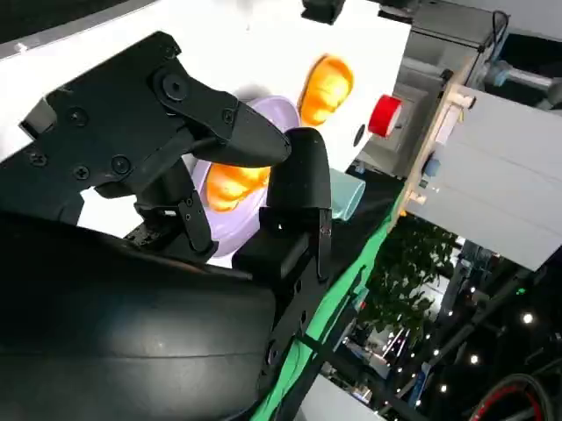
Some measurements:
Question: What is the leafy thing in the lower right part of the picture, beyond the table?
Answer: A green plant

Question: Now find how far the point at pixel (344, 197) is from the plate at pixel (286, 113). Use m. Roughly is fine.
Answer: 0.2 meters

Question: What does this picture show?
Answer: A black robotic gripper is over a white table that holds a light purple dish, two orange items and a red round object, with a cluttered room in the background.

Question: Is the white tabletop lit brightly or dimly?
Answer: Brightly, almost overexposed

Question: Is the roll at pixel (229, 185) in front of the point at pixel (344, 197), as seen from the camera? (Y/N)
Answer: Y

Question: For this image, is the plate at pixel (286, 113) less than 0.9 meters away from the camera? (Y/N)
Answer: Y

